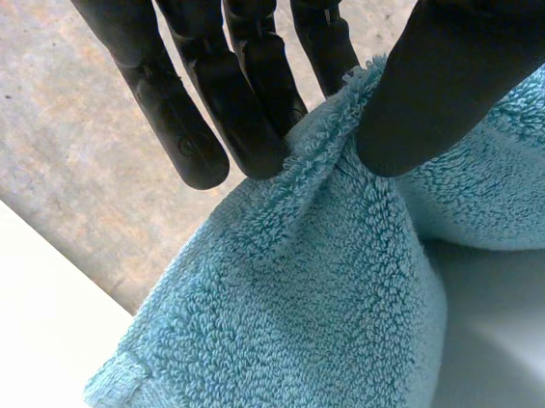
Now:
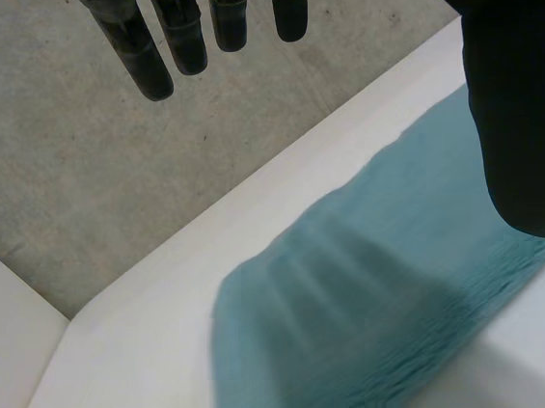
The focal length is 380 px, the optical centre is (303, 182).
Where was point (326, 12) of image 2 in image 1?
[377, 36]
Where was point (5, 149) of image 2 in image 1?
[105, 197]
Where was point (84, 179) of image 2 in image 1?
[170, 217]
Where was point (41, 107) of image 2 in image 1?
[132, 157]
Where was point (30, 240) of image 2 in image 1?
[129, 275]
